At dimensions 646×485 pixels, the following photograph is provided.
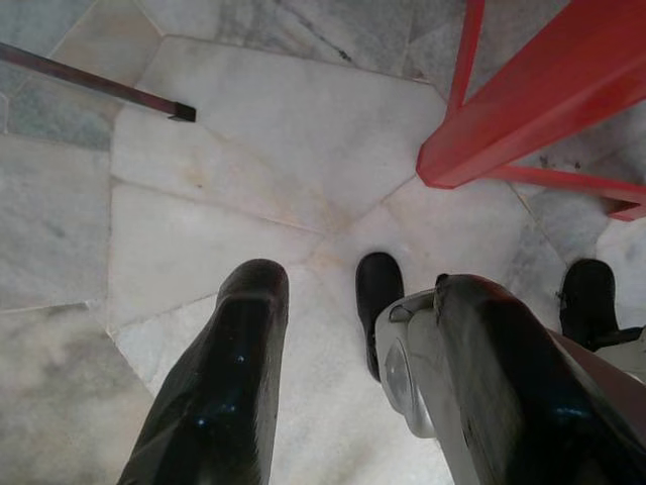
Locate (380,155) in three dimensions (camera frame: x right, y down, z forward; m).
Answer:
(0.085, -0.138, 0.630)

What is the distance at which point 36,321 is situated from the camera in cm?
65.3

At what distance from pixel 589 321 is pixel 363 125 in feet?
1.462

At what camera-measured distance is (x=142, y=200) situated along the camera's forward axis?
0.641 m

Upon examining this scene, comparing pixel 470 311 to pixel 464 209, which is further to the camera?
pixel 464 209

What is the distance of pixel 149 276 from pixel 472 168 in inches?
19.94

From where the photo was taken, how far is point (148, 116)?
0.635 metres

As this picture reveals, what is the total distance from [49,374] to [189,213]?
13.79 inches

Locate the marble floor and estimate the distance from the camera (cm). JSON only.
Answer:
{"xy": [251, 182], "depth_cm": 63.8}

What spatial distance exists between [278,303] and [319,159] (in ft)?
1.870

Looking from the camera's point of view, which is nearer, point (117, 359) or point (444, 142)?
point (444, 142)

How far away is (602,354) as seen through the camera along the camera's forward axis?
54.9 centimetres

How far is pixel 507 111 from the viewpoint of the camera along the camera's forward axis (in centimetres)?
36.9

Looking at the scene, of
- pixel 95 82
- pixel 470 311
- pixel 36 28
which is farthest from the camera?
pixel 36 28

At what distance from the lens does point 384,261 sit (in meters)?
0.606

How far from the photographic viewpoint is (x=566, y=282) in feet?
2.056

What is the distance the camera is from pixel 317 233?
25.14 inches

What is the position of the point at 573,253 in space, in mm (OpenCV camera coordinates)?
(393, 14, 636)
